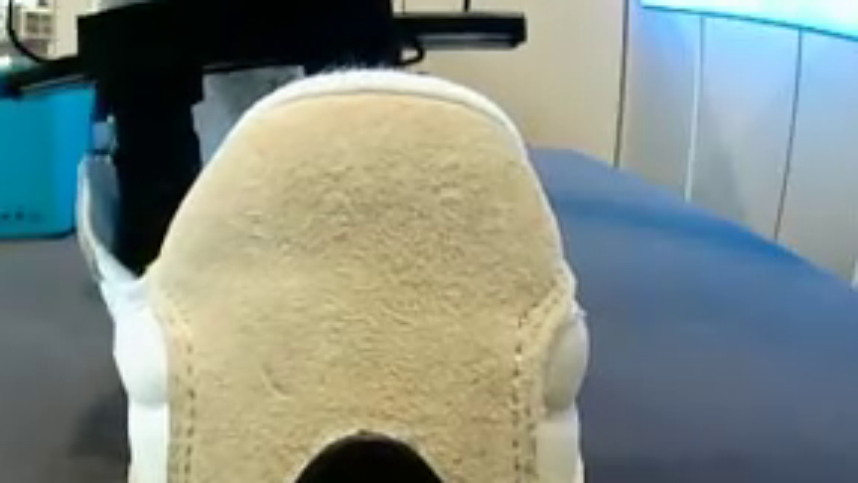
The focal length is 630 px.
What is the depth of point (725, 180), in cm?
218.5
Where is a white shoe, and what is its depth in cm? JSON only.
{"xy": [358, 275], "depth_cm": 8.3}
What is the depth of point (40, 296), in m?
0.341
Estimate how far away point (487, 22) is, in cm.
13.8
